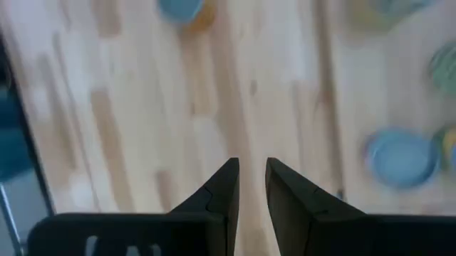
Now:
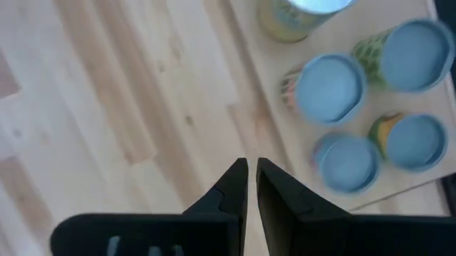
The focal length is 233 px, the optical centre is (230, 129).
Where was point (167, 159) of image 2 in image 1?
[225, 120]
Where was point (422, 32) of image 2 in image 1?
out of view
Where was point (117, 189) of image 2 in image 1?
[177, 135]
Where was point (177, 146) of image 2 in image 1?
[237, 110]
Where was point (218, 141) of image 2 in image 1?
[275, 114]
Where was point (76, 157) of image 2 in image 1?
[151, 99]
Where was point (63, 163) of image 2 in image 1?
[140, 101]
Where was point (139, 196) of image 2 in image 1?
[193, 146]
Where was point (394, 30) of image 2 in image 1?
out of view
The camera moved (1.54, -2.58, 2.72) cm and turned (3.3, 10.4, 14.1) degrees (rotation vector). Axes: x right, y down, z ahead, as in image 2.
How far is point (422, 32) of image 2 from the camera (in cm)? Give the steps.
Match in image 1: out of view, so can't triangulate
Depth by eye ≈ 20.2 cm
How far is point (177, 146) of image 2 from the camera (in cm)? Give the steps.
Match in image 1: (237, 110)
Lens distortion: small
Corrected for the turn = (237, 110) rotated by (-3.3, -10.4, -14.1) degrees = (192, 127)
Shift in y = 127 - 146 = -19 px
Pixels from centre = 127 - 129 = -2 px
Depth = (focal length · move down - pixels from centre · move ahead) / shift = (233 · (-2.58) - (-2) · 2.72) / (-19) = (-601.14 - (-5.44)) / (-19) = -595.7 / (-19) = 31.4 cm
